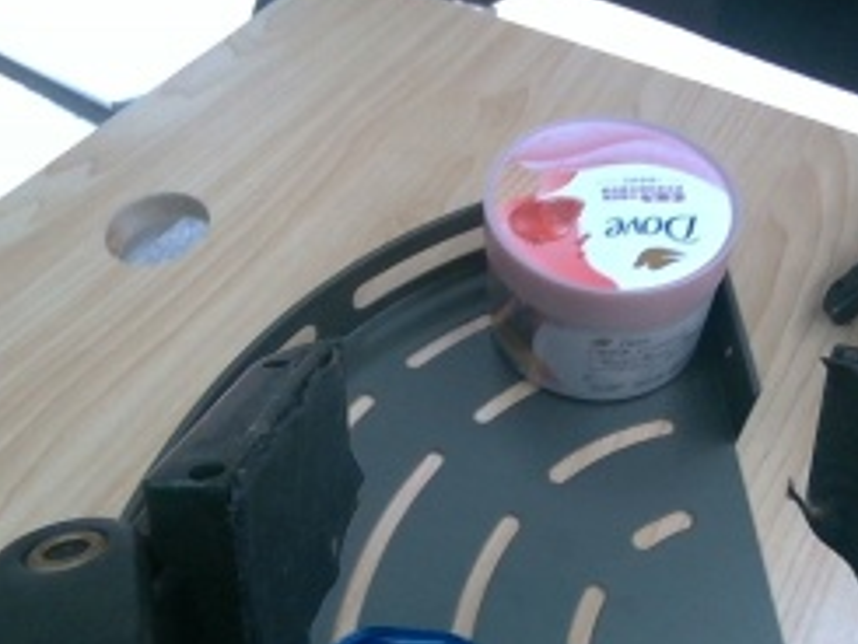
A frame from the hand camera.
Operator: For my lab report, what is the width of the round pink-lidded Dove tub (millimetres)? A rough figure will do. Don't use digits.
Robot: eighty-five millimetres
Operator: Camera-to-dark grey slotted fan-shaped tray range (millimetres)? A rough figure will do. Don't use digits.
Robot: two hundred seventy-eight millimetres
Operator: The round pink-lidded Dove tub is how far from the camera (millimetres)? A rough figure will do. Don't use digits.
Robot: two hundred eighty-one millimetres
